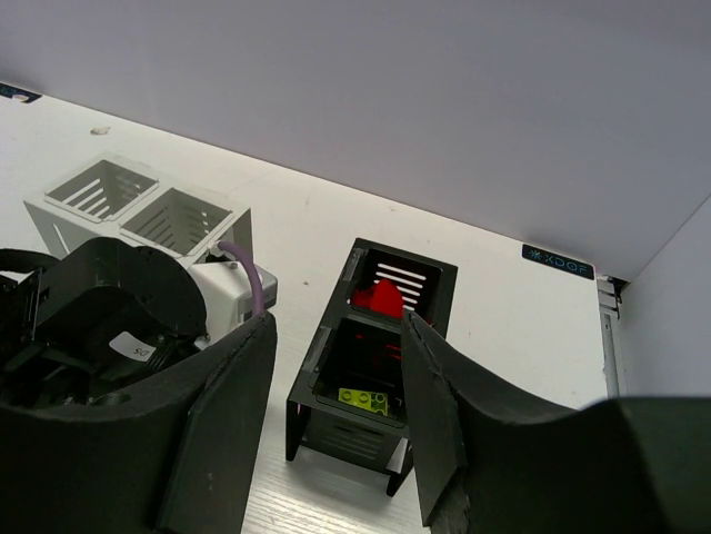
Projected onto the approach axis, the distance from the fingertips to the black box at [353, 350] comes to 119 millimetres.
Relative to the jaws, the side-to-side position of the black box at [353, 350] is 4 millimetres right.
